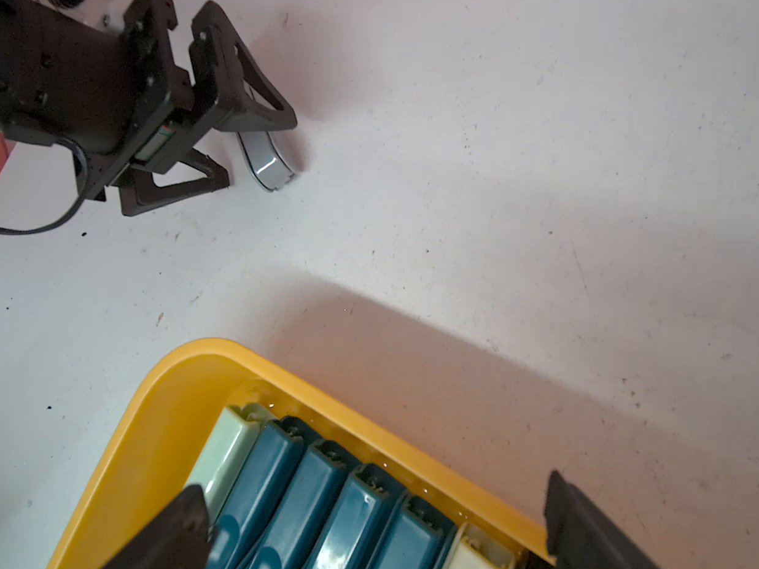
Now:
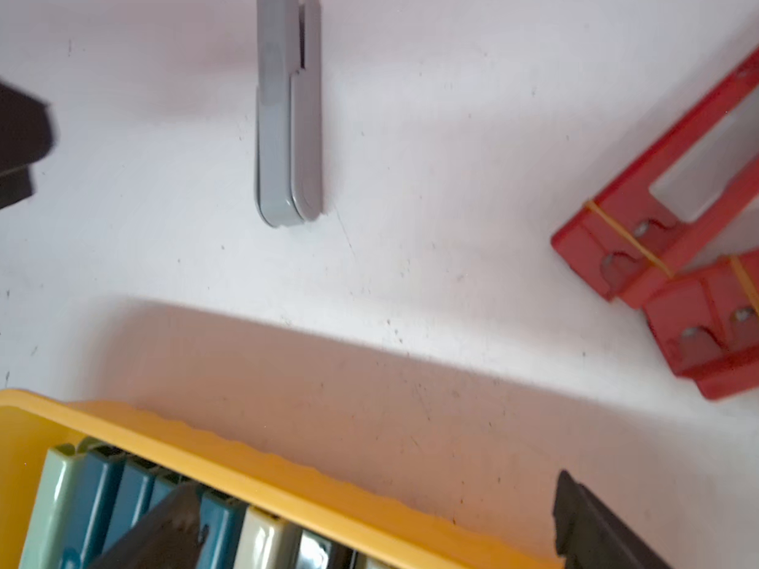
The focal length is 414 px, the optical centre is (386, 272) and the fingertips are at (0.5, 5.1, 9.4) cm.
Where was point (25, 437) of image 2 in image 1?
[208, 389]
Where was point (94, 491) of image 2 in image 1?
[268, 465]
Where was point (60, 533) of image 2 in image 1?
[223, 497]
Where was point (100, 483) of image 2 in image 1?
[276, 459]
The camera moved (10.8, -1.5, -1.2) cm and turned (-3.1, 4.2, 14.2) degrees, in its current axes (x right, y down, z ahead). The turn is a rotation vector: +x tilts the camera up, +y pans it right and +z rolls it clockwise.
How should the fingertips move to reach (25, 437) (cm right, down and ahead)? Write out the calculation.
Match in image 1: (208, 389)
Lens distortion: small
With the camera's turn undone = (208, 389) rotated by (3.1, -4.2, -14.2) degrees = (207, 413)
Shift in x = 207 - 25 = 182 px
Pixels from centre = 207 - 386 = -179 px
Depth = (focal length · move right - pixels from centre · move ahead) / shift = (414 · 10.8 - (-179) · (-1.2)) / 182 = (4471.2 - 214.8) / 182 = 4256.4 / 182 = 23.4 cm
Right of the camera ≈ -20.5 cm
Down from the camera ≈ 8.8 cm
Offset = (right, down, depth) - fingertips = (-20.5, 8.8, 23.4) - (0.5, 5.1, 9.4) = (-21.0, 3.7, 14.0) cm
Would closing now pinch that exact spot? no
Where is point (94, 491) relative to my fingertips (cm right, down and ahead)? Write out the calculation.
Match in image 1: (268, 465)
Lens distortion: small
With the camera's turn undone = (268, 465) rotated by (3.1, -4.2, -14.2) degrees = (287, 468)
Shift in x = 287 - 94 = 193 px
Pixels from centre = 287 - 386 = -99 px
Depth = (focal length · move right - pixels from centre · move ahead) / shift = (414 · 10.8 - (-99) · (-1.2)) / 193 = (4471.2 - 118.8) / 193 = 4352.4 / 193 = 22.6 cm
Right of the camera ≈ -16.0 cm
Down from the camera ≈ 11.1 cm
Offset = (right, down, depth) - fingertips = (-16.0, 11.1, 22.6) - (0.5, 5.1, 9.4) = (-16.5, 6.0, 13.2) cm
Would closing now pinch that exact spot? no
